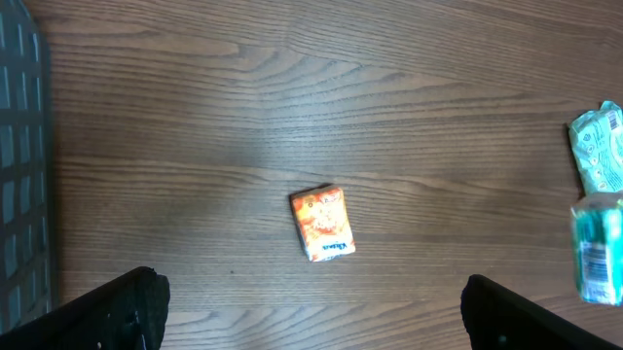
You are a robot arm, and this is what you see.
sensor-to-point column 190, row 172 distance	32 centimetres
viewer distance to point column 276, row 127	33 centimetres
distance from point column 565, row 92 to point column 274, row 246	43 centimetres
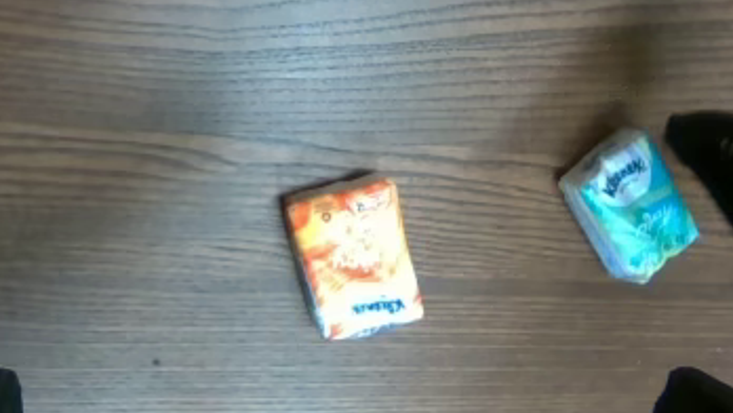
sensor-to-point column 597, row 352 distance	43 centimetres
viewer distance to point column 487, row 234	39 centimetres
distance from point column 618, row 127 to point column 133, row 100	27 centimetres
